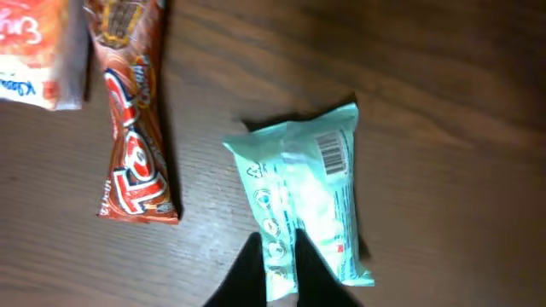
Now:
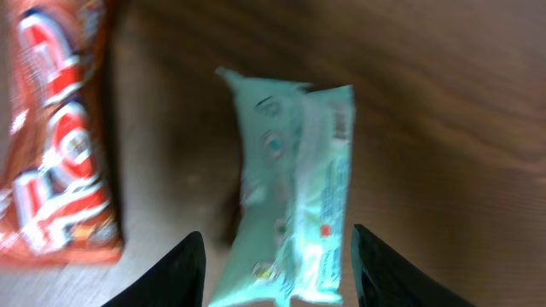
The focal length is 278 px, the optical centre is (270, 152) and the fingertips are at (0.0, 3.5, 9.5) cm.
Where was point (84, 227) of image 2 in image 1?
[151, 203]
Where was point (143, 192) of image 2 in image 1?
[191, 178]
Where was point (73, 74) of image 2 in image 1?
[132, 110]
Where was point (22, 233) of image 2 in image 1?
[120, 203]
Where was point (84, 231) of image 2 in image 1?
[152, 205]
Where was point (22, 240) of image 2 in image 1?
[120, 207]
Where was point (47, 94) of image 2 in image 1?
[122, 121]
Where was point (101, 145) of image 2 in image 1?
[159, 149]
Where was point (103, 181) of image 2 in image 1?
[159, 176]
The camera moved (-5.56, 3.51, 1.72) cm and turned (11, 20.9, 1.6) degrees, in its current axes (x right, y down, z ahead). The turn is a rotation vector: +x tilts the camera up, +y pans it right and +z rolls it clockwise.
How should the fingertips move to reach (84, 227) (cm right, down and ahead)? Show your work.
Same point in image 1: (151, 203)
Lens distortion: small
Corrected for the turn = (151, 203) rotated by (-11, -20.9, -1.6) degrees = (-12, 292)
Parallax in x = -12 - 84 = -96 px
Pixels from centre = -12 - 270 = -282 px
Depth = (focal length * move right - pixels from centre * move ahead) / parallax = (278 * (-5.56) - (-282) * 1.72) / (-96) = (-1545.68 - (-485.04)) / (-96) = -1060.64 / (-96) = 11.0 cm
Right of the camera = (x - centre x) * depth / focal length = (84 - 270) * 11.0 / 278 = -7.4 cm
Down from the camera = (y - centre y) * depth / focal length = (227 - 152) * 11.0 / 278 = 3.0 cm
Offset = (right, down, depth) - fingertips = (-7.4, 3.0, 11.0) - (0.0, 3.5, 9.5) = (-7.4, -0.5, 1.5) cm
Would closing now pinch that exact spot? no
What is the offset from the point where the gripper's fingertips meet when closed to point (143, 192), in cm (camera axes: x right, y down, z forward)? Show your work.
Same point in image 1: (191, 178)
Lens distortion: small
Corrected for the turn = (191, 178) rotated by (-11, -20.9, -1.6) degrees = (57, 250)
Parallax in x = 57 - 143 = -86 px
Pixels from centre = 57 - 270 = -213 px
Depth = (focal length * move right - pixels from centre * move ahead) / parallax = (278 * (-5.56) - (-213) * 1.72) / (-86) = (-1545.68 - (-366.36)) / (-86) = -1179.32 / (-86) = 13.7 cm
Right of the camera = (x - centre x) * depth / focal length = (143 - 270) * 13.7 / 278 = -6.3 cm
Down from the camera = (y - centre y) * depth / focal length = (192 - 152) * 13.7 / 278 = 2.0 cm
Offset = (right, down, depth) - fingertips = (-6.3, 2.0, 13.7) - (0.0, 3.5, 9.5) = (-6.3, -1.5, 4.2) cm
Would closing now pinch that exact spot? no
